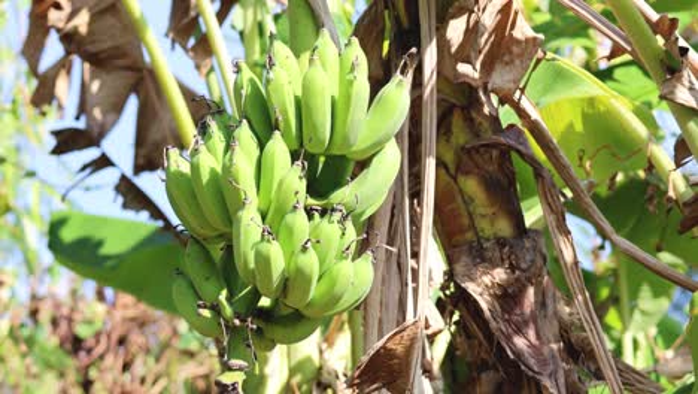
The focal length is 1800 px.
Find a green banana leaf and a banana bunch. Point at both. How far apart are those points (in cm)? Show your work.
Green banana leaf: pixel (118, 254), depth ≈ 307.9 cm
Banana bunch: pixel (284, 194), depth ≈ 196.7 cm
Difference in the image plane ≈ 33.9 cm
Depth difference = 307.9 - 196.7 = 111.2 cm
Distance = √(difference in the image plane² + depth difference²) = √(33.9² + 111.2²) = 116.3 cm
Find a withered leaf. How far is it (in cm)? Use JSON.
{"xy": [157, 123], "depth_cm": 297.5}
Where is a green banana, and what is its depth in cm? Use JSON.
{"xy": [351, 99], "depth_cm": 203.5}
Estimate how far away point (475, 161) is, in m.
2.32
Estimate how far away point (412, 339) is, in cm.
209.3
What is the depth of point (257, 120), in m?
2.07
